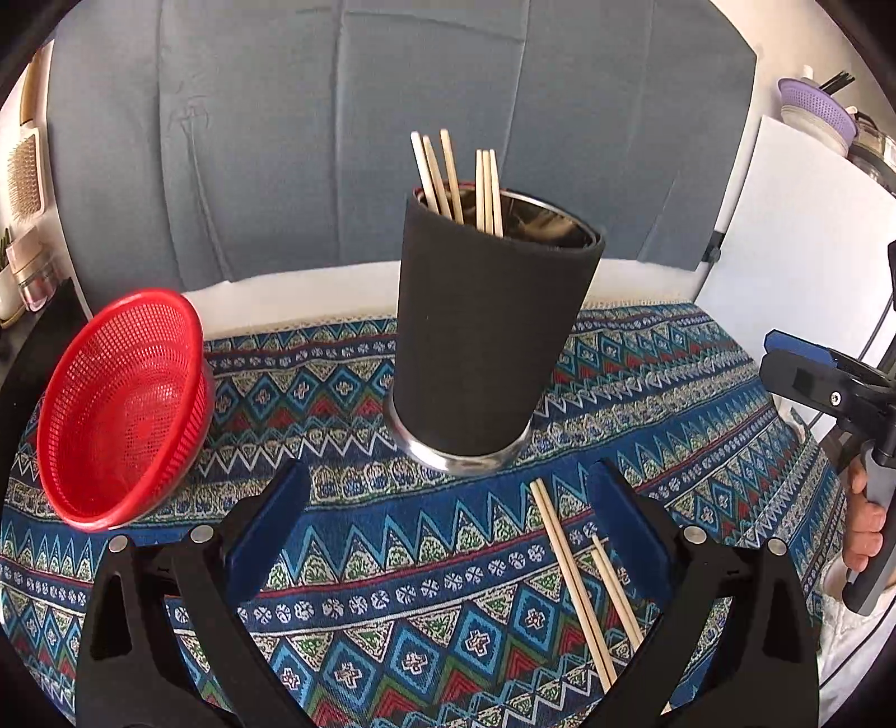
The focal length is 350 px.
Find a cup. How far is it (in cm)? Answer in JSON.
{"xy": [486, 307], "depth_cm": 15.2}
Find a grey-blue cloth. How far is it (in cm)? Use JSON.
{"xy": [225, 140], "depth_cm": 24.5}
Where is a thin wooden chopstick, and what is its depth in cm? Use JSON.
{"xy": [455, 190], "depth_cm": 19.0}
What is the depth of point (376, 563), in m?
0.177
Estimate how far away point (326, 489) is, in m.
0.204
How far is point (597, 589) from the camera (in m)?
0.174
